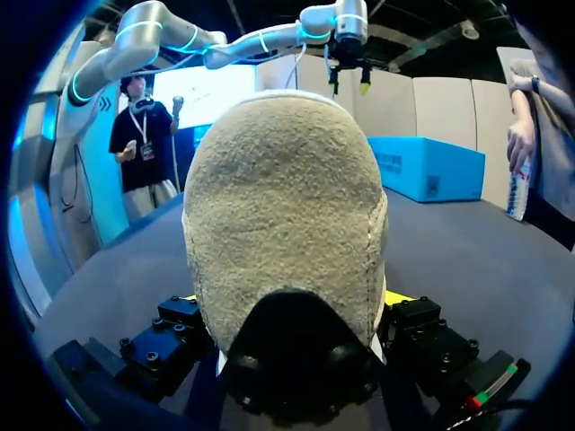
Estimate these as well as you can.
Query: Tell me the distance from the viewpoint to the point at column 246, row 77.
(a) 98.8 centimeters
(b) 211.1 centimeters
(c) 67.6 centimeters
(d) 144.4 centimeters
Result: (d)
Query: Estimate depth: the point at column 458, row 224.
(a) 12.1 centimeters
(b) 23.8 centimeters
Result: (b)
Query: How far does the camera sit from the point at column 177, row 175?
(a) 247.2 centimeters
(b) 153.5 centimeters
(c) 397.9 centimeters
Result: (b)
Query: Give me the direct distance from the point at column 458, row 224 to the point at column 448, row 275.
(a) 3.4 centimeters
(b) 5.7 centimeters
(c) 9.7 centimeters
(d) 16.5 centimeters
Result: (d)
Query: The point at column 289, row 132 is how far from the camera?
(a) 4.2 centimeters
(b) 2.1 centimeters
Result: (a)
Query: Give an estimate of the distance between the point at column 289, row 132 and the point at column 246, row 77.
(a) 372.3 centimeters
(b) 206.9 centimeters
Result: (b)
